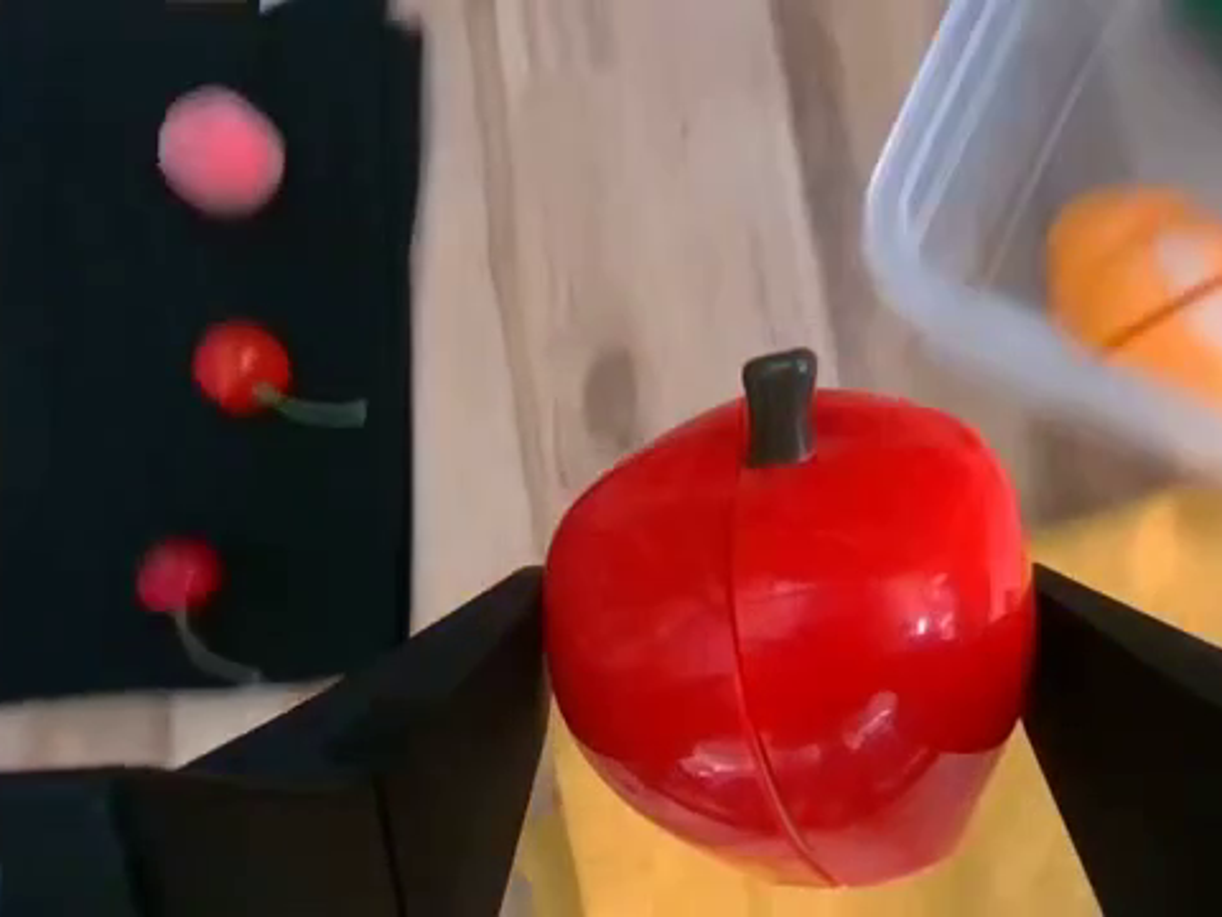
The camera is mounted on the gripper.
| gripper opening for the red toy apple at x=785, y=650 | 5.5 centimeters |
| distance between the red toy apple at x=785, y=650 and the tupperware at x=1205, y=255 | 15.9 centimeters |
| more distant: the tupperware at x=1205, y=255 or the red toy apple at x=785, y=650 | the tupperware |
